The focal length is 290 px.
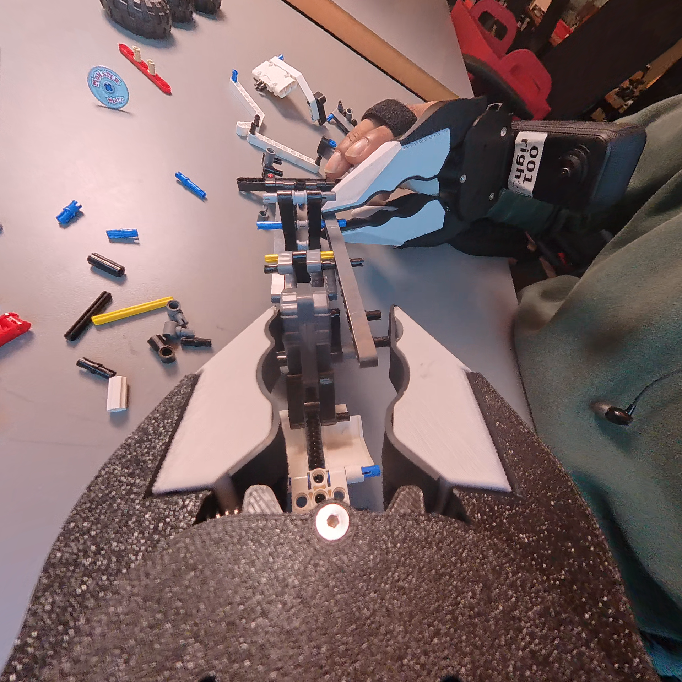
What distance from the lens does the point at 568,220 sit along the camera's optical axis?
1.218 feet

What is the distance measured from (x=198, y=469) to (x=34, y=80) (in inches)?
12.18

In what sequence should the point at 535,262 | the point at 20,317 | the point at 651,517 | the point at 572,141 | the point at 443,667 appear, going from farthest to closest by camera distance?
1. the point at 535,262
2. the point at 651,517
3. the point at 572,141
4. the point at 20,317
5. the point at 443,667

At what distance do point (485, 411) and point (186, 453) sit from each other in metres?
0.079

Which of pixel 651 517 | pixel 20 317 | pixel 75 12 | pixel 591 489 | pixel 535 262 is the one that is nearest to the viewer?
pixel 20 317

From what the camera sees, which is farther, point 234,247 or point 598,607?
point 234,247

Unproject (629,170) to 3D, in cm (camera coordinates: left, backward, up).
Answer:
(-16.3, -16.2, 9.6)

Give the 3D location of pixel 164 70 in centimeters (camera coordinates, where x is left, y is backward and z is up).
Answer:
(16.2, -26.3, 24.9)

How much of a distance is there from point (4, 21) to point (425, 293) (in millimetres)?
388

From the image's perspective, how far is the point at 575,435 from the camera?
0.755 ft

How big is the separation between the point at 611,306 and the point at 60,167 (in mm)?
414

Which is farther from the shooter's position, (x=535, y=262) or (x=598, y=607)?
(x=535, y=262)

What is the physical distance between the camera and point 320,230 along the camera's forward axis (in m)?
0.176

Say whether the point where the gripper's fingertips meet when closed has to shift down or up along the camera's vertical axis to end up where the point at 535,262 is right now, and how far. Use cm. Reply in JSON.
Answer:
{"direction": "up", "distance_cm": 9.8}

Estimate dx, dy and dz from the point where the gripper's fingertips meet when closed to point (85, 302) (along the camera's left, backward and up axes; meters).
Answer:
(0.138, -0.002, 0.007)

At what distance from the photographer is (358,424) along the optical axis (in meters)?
0.157

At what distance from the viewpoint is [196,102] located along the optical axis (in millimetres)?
263

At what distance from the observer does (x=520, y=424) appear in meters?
0.076

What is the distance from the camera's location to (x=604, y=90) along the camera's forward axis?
0.751m

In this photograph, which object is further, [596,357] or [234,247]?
[596,357]

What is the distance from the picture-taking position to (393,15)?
1.874ft

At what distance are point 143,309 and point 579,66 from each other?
51.67 inches

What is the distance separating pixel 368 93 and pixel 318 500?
0.544 metres

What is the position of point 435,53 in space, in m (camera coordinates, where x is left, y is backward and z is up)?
(-0.195, -0.591, 0.594)

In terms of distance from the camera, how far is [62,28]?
0.232m

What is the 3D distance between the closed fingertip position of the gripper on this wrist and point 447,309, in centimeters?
17.2

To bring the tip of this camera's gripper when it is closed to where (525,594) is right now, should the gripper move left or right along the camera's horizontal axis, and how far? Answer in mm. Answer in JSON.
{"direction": "right", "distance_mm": 28}
